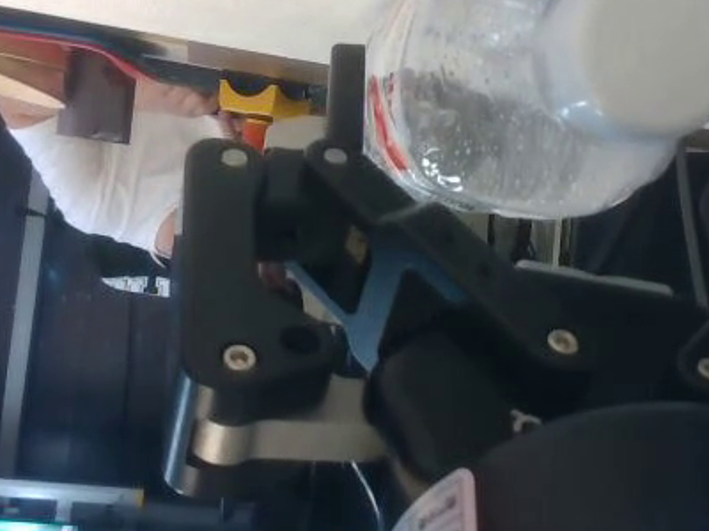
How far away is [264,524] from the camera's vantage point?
4779 mm

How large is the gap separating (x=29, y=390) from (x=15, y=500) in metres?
0.426

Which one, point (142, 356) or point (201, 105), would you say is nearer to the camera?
point (201, 105)

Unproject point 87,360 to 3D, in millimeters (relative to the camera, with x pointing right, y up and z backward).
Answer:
(-1069, -381, -4423)

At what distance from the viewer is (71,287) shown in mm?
4342

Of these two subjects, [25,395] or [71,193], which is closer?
[71,193]

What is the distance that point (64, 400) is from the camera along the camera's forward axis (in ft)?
14.538

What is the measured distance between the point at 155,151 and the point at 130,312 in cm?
269.2

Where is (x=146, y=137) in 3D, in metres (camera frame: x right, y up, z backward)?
(-0.342, 0.212, -1.802)

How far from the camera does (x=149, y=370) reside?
4.484 metres

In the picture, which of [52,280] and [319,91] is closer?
[319,91]

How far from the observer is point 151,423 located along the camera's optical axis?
14.880 feet

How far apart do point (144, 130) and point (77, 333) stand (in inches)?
107.95

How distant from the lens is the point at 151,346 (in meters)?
4.461

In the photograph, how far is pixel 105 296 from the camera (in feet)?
14.387

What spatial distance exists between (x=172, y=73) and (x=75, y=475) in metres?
3.427

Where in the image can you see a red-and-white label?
(387,123)

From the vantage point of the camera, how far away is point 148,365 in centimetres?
447.5
